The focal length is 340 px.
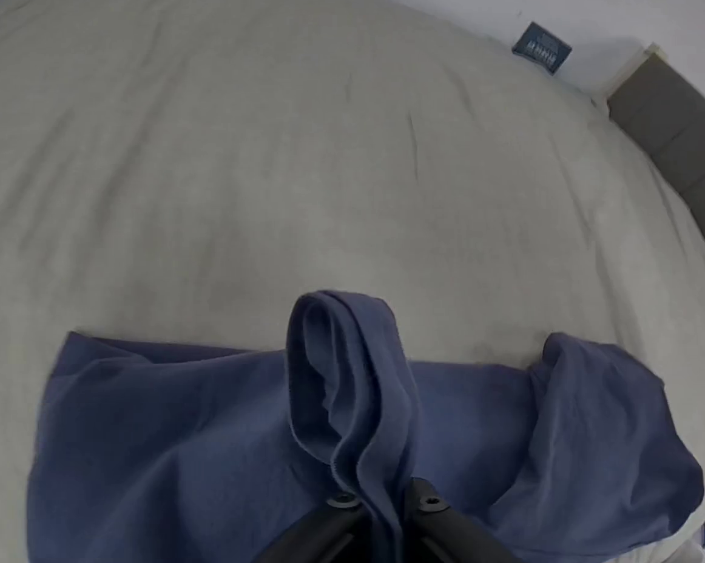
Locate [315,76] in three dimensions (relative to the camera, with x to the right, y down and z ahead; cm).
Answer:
(-4.1, -20.1, 30.4)

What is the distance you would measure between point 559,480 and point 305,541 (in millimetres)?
181

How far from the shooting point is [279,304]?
0.183 metres

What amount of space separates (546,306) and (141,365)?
0.283 m

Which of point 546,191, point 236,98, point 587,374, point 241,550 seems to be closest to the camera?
point 241,550

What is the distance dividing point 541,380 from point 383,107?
10.93 inches

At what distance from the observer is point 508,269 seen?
0.844ft

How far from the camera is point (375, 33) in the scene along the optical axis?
0.433 metres

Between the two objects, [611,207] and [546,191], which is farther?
[611,207]

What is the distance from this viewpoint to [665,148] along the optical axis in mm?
625

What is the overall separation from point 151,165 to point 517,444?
0.292 meters

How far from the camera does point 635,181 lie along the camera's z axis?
0.524 metres

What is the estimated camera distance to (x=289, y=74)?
0.292 m

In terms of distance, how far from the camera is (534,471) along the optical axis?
0.538ft

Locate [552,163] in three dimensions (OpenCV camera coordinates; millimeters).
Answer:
(256, -165, 391)

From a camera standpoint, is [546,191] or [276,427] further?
[546,191]

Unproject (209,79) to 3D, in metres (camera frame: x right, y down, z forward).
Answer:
(-0.126, -0.176, 0.256)

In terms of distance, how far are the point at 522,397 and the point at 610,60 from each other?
49.85 inches

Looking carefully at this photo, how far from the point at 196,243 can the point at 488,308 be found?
0.193 meters

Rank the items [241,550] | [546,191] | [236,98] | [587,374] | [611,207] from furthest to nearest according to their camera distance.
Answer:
1. [611,207]
2. [546,191]
3. [236,98]
4. [587,374]
5. [241,550]

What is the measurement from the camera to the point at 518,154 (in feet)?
1.192

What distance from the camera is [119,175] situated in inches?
7.36

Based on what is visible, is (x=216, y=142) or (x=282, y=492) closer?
(x=282, y=492)
